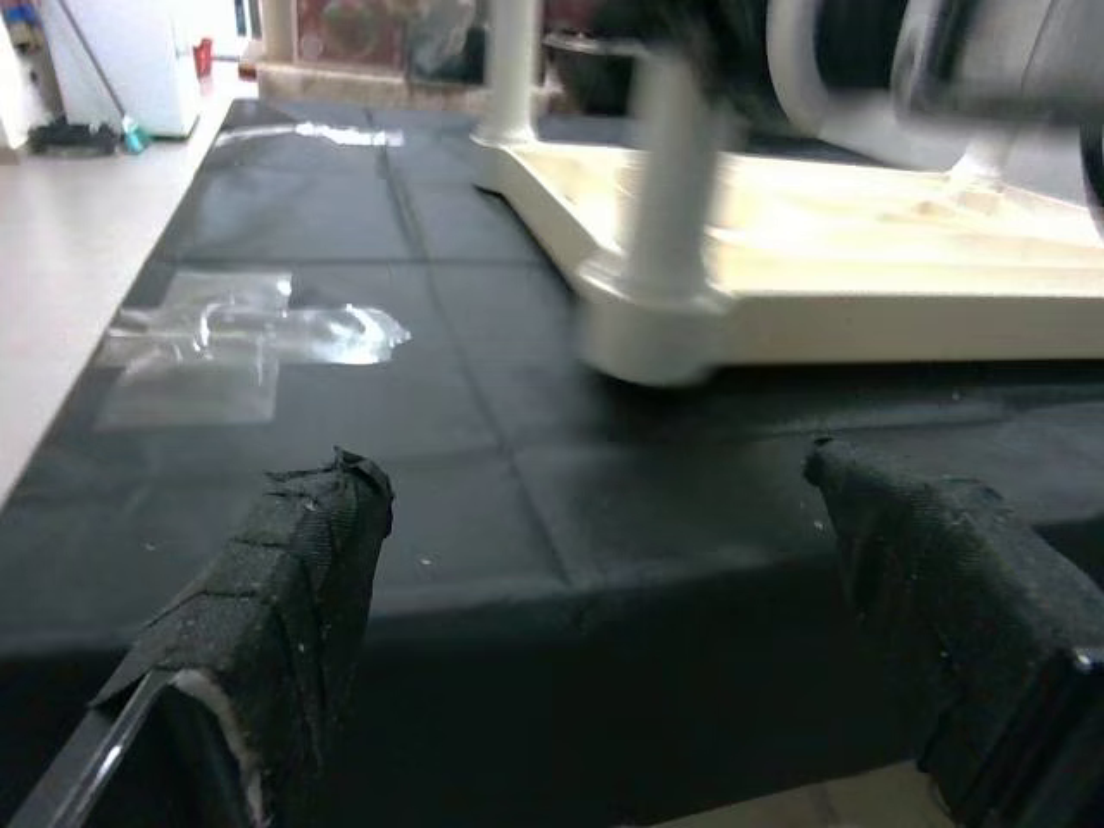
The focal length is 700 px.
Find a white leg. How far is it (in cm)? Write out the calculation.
Pixel: (652, 311)
Opposite edges: (650, 383), (656, 57)
Apparent size = √((656 - 650)² + (383 - 57)²) = 326 px
True size ≈ 11.8 cm
Depth = focal length · true size / apparent size = 700 · 11.8 / 326 = 25.3 cm
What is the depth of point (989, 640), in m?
0.066
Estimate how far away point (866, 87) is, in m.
0.188
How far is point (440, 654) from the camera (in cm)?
18.5
